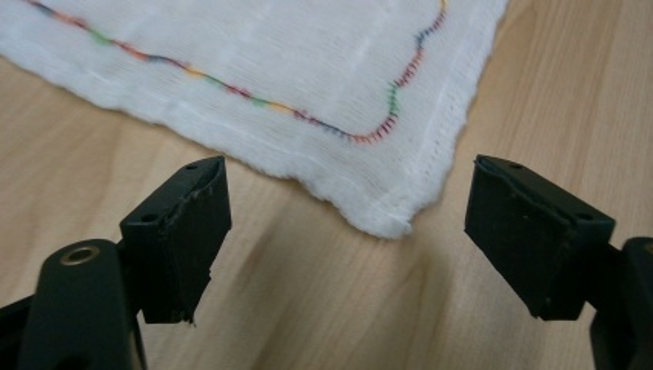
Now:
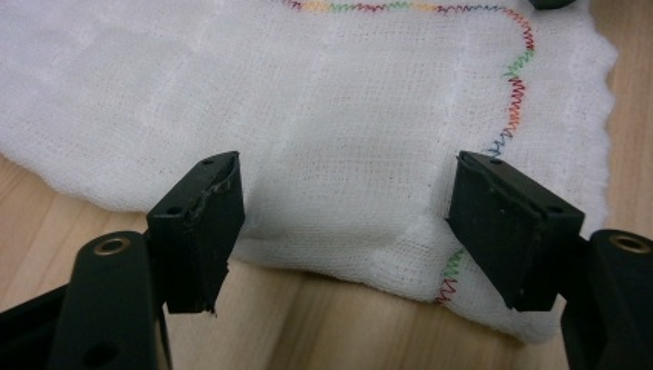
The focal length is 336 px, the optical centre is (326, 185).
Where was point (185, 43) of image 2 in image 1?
out of view
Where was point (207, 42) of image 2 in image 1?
out of view
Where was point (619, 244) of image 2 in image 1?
on the gripper
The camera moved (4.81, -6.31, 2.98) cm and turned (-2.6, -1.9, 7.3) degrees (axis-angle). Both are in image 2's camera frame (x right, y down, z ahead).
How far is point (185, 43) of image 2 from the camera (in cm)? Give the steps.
Same point in image 1: out of view, so can't triangulate
Depth by eye: about 14.2 cm
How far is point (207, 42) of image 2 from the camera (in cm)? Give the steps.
Same point in image 1: out of view, so can't triangulate
Depth by eye: about 14.2 cm
